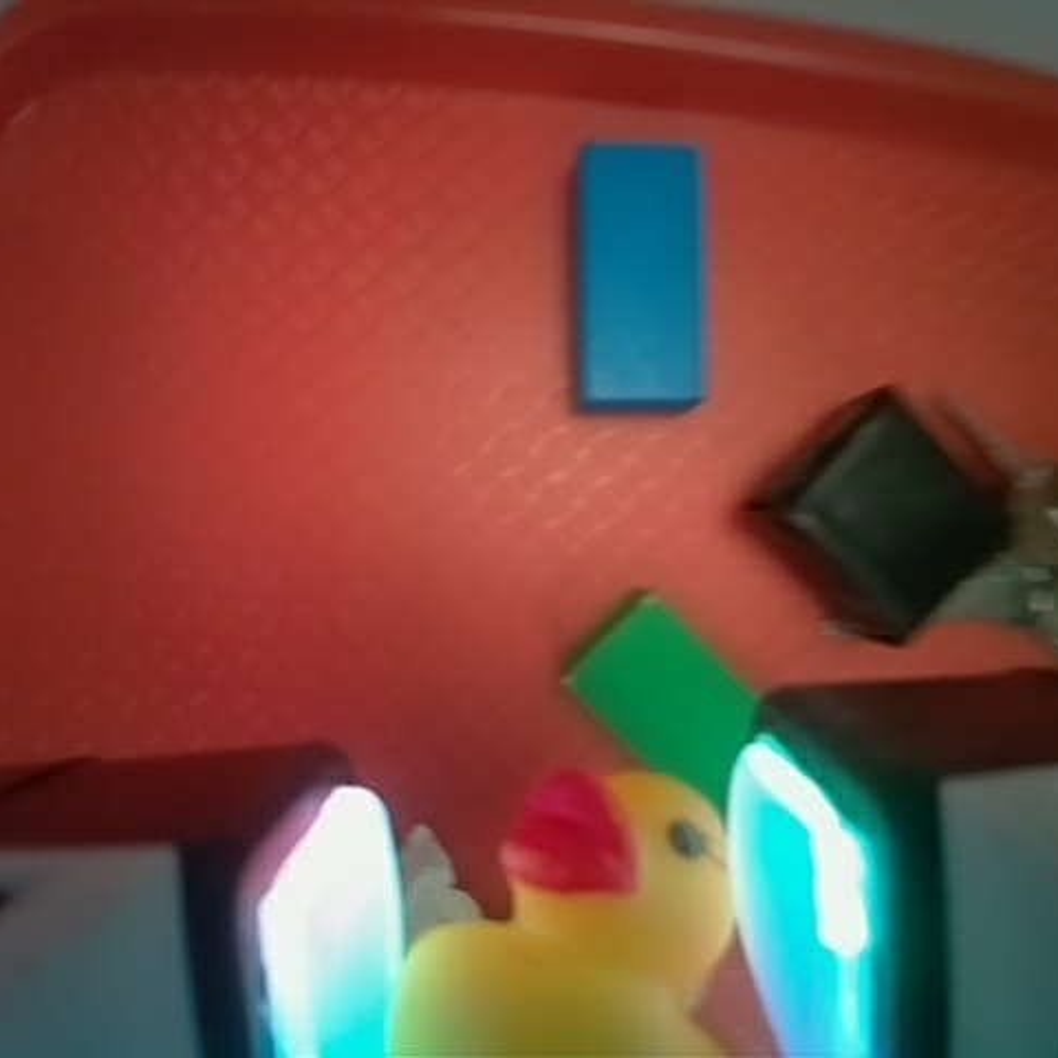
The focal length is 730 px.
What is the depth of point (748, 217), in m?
0.18
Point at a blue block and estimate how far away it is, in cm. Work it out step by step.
Position in the image: (642, 188)
Endpoints: (641, 144), (641, 411)
Apparent size = 411 - 144 = 267 px
Actual size ≈ 6.4 cm
Distance = focal length × actual size / apparent size = 730 × 6.4 / 267 = 17.5 cm
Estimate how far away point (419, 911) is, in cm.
16.6
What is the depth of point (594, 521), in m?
0.18
